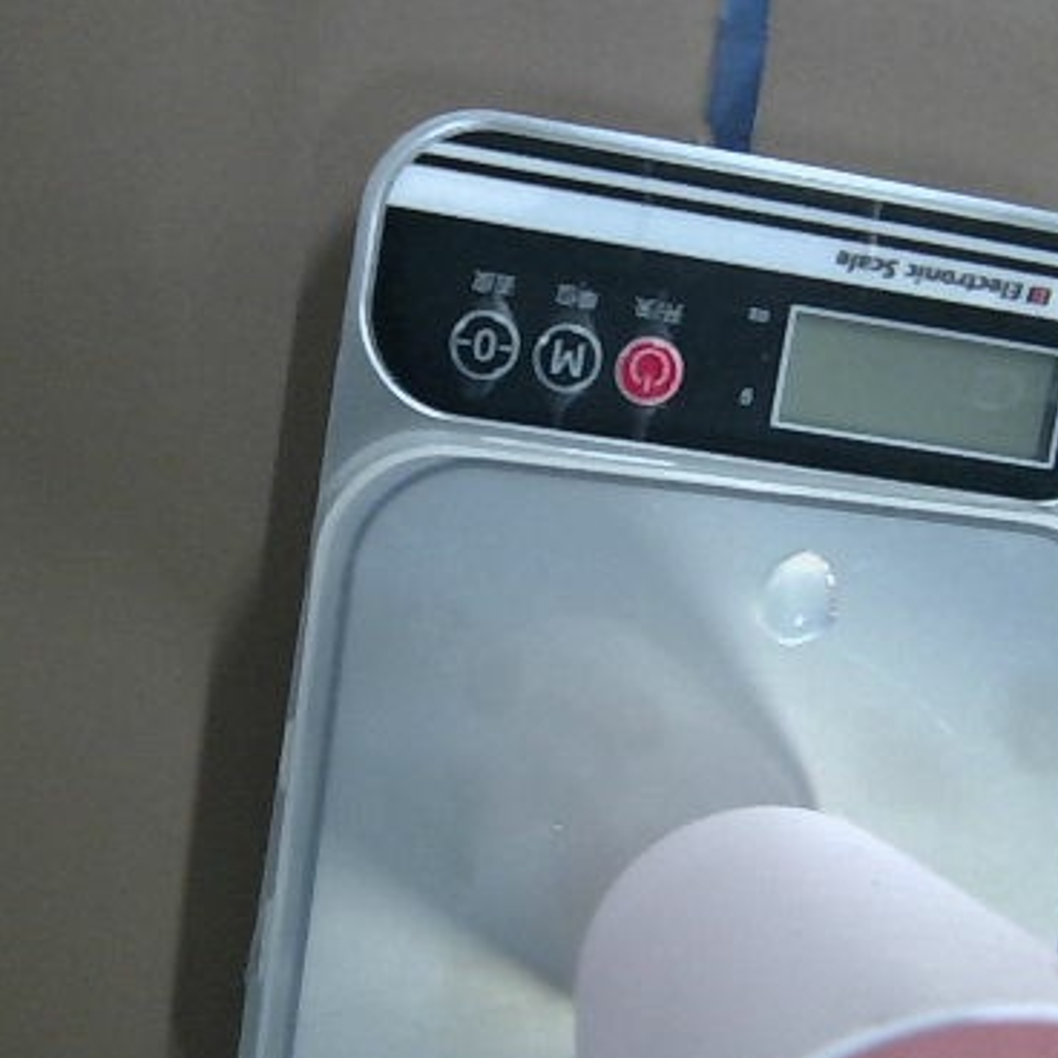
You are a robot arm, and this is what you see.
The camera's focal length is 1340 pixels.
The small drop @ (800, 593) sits 0.228 m from the camera.
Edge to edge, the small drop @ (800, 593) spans 0.014 m.
